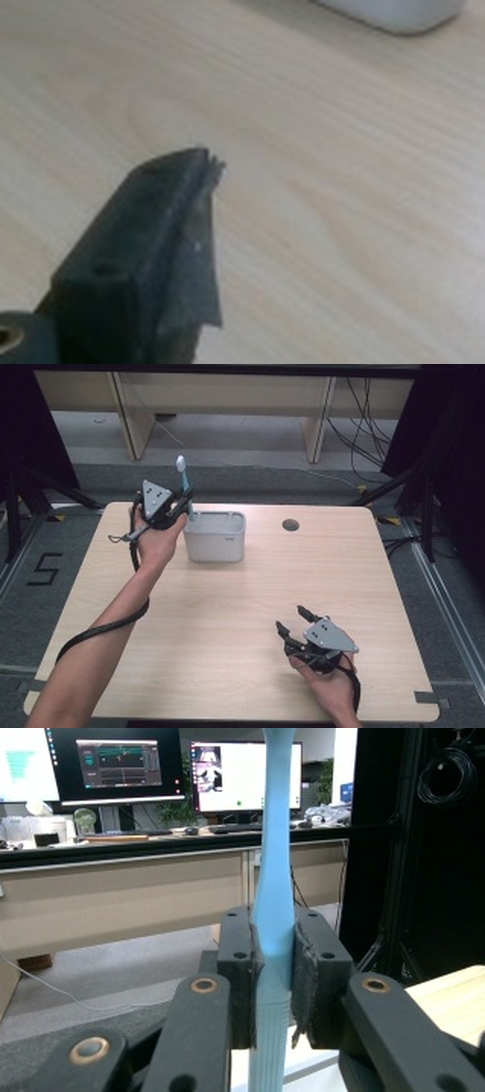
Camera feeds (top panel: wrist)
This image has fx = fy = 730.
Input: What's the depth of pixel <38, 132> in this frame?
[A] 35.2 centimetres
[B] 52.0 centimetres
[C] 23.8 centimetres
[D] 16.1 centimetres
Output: [C]
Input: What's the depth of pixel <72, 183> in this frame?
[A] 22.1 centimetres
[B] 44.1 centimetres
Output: [A]
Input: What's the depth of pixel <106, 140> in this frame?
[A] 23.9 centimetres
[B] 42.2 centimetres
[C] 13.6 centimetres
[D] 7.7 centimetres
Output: [A]
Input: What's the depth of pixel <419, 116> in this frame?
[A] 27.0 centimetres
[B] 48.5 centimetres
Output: [A]
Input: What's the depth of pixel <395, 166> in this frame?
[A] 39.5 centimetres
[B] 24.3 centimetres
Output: [B]
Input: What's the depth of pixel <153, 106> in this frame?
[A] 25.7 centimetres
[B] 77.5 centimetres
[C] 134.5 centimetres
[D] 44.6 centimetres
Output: [A]
